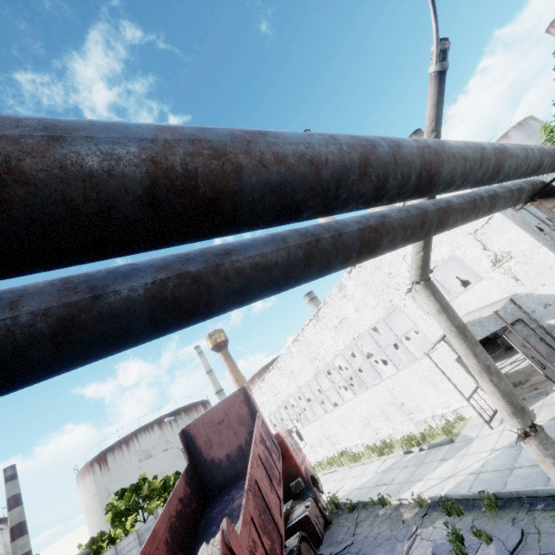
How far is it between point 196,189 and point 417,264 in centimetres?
536

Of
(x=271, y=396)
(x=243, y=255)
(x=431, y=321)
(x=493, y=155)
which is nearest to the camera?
(x=243, y=255)

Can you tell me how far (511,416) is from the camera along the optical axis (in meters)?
4.88

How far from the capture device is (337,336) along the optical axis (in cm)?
1620

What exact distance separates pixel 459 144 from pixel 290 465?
476 inches

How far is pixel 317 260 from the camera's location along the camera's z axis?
2.67 meters

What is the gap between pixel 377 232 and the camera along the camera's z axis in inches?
127

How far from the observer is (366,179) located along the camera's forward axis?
1.95 m

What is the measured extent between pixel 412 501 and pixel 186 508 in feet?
22.5

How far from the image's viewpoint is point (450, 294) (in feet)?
35.1

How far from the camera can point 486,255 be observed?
941cm

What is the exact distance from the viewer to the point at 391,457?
12836 millimetres

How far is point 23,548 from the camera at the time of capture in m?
75.2

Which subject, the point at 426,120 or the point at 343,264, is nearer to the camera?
the point at 343,264

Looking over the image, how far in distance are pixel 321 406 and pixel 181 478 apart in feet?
40.2

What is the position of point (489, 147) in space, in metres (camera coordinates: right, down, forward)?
(2.59, -1.58, 3.39)

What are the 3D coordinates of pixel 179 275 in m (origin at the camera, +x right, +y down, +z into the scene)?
(-0.68, -0.02, 1.93)

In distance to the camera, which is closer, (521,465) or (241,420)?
(521,465)

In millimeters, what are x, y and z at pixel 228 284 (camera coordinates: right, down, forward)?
(-374, 50, 2117)

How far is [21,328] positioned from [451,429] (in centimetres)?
1380

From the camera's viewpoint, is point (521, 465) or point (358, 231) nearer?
point (358, 231)

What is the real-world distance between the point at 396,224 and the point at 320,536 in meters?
9.36

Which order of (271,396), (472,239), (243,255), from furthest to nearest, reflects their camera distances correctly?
(271,396) → (472,239) → (243,255)
